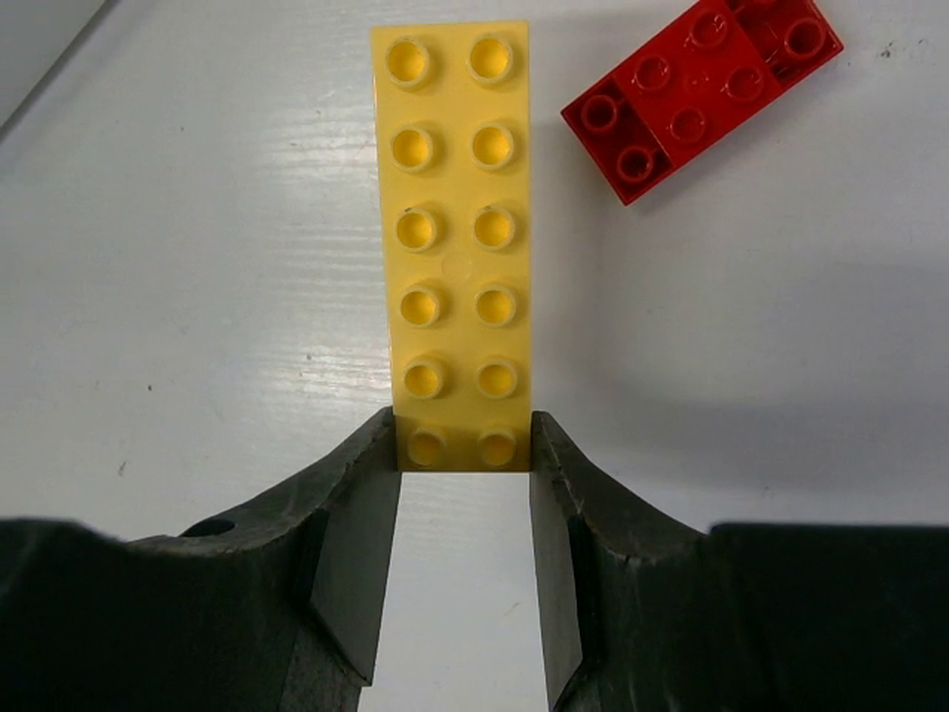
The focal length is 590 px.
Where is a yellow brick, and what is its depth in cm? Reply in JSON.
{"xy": [452, 82], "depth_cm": 11.3}
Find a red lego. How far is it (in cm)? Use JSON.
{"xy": [730, 55], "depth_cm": 14.6}
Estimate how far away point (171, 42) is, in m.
0.193
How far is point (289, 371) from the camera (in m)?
0.211
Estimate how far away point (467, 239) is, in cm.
12.0
